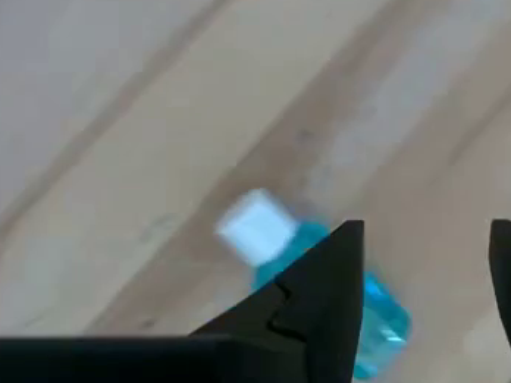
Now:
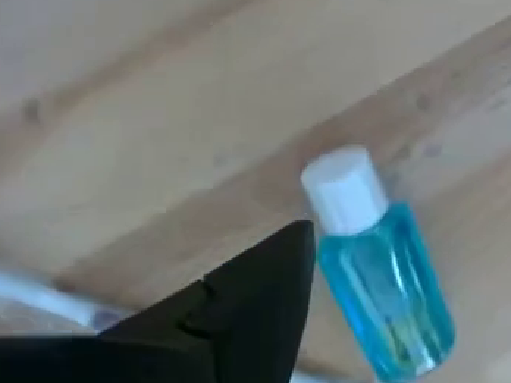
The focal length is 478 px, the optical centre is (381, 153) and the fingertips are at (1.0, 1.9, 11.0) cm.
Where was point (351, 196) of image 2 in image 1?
[265, 229]
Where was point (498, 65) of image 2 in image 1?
[355, 83]
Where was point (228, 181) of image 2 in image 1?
[163, 248]
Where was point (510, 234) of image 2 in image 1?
[427, 216]
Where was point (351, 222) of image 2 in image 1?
[270, 250]
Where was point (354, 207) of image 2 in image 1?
[269, 238]
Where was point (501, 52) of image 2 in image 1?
[353, 71]
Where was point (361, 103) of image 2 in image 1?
[252, 153]
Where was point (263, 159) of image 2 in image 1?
[186, 221]
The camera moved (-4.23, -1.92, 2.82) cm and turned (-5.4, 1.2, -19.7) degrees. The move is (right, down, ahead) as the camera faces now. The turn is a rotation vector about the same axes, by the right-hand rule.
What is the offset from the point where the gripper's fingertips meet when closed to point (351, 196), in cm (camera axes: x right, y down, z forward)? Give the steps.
Same point in image 1: (265, 229)
Lens distortion: small
Corrected for the turn = (265, 229) rotated by (5.4, -1.2, 19.7) degrees = (244, 139)
Disparity in x = 244 − 351 = -107 px
Pixels from centre = 244 − 381 = -137 px
Depth = (focal length × move right − pixels from centre × move ahead) / disparity = (478 × (-4.23) − (-137) × 2.82) / (-107) = (-2021.94 − (-386.34)) / (-107) = -1635.6 / (-107) = 15.3 cm
Right of the camera = (x − centre x) × depth / focal length = (351 − 381) × 15.3 / 478 = -1.0 cm
Down from the camera = (y − centre y) × depth / focal length = (196 − 153) × 15.3 / 478 = 1.4 cm
From the fingertips = (right, down, depth) − fingertips = (-1.0, 1.4, 15.3) − (1.0, 1.9, 11.0) = (-2.0, -0.5, 4.3) cm
Would the fingertips close on that exact spot? no
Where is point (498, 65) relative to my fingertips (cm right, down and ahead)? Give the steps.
Same point in image 1: (355, 83)
Lens distortion: small
Corrected for the turn = (355, 83) rotated by (5.4, -1.2, 19.7) degrees = (378, 30)
Disparity in x = 378 − 498 = -120 px
Pixels from centre = 378 − 381 = -3 px
Depth = (focal length × move right − pixels from centre × move ahead) / disparity = (478 × (-4.23) − (-3) × 2.82) / (-120) = (-2021.94 − (-8.46)) / (-120) = -2013.48 / (-120) = 16.8 cm
Right of the camera = (x − centre x) × depth / focal length = (498 − 381) × 16.8 / 478 = 4.1 cm
Down from the camera = (y − centre y) × depth / focal length = (65 − 153) × 16.8 / 478 = -3.1 cm
From the fingertips = (right, down, depth) − fingertips = (4.1, -3.1, 16.8) − (1.0, 1.9, 11.0) = (3.1, -5.0, 5.8) cm
Would the fingertips close on that exact spot? no
